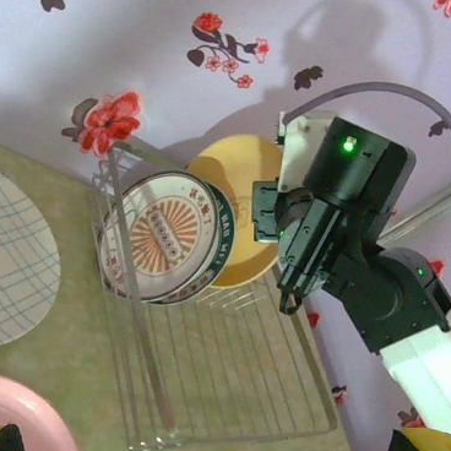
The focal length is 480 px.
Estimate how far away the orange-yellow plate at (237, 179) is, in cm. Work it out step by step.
Physical size ≈ 19.5 cm
Edges: (228, 136), (260, 276)
Size in the image = √((260 - 228)² + (276 - 136)²) = 144 px
Depth = focal length × physical size / size in the image = 480 × 19.5 / 144 = 65.0 cm
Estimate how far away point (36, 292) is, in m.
0.538
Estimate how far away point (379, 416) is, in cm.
89.8
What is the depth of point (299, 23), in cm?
58.5
